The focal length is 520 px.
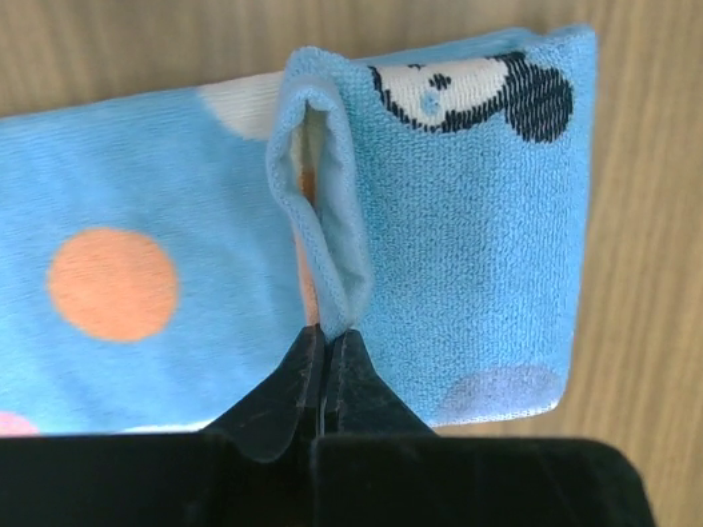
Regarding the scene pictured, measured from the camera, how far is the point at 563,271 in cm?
16.3

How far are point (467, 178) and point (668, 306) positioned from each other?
0.129 meters

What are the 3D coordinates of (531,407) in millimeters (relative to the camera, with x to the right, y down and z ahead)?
(64, 51, 183)

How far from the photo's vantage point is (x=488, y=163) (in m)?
0.145

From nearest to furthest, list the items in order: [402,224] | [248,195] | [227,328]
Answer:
1. [402,224]
2. [248,195]
3. [227,328]

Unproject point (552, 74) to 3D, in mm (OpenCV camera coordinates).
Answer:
(54, -50, 140)

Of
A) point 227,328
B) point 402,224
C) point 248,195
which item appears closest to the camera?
point 402,224

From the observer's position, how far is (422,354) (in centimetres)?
16.9

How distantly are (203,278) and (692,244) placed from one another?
0.623ft

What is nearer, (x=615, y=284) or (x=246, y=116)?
(x=246, y=116)

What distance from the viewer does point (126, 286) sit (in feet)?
0.601

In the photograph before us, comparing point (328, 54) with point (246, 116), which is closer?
point (328, 54)

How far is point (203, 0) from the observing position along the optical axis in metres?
0.159

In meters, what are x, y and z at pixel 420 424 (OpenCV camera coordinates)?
(0.011, 0.025, 0.080)

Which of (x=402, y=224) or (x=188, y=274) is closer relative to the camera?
(x=402, y=224)

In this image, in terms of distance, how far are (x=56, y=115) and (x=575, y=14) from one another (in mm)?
169

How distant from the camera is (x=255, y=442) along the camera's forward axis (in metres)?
0.071

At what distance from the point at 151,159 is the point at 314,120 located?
7.2 cm

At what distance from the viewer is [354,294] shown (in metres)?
0.139

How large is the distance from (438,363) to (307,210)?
74 millimetres

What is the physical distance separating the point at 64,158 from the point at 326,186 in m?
0.096

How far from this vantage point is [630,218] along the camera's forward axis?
19.9 cm

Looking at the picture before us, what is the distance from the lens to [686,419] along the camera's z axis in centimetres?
24.0
